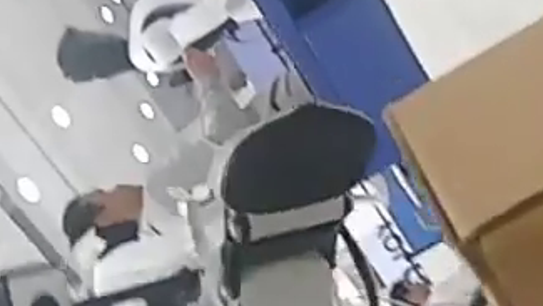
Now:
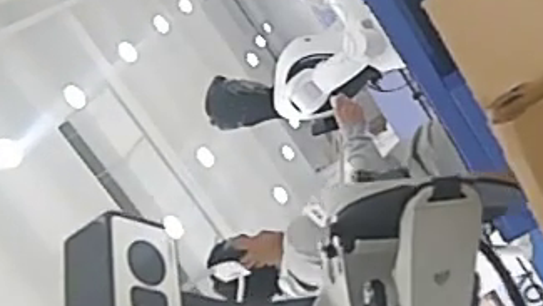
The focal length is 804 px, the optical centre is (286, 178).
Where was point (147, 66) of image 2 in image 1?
out of view
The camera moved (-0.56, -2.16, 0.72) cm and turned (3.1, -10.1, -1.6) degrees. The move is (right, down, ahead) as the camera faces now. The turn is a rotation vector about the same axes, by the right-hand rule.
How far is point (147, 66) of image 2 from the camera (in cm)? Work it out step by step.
In image 1: out of view, so can't triangulate
Depth by eye ≈ 681.3 cm
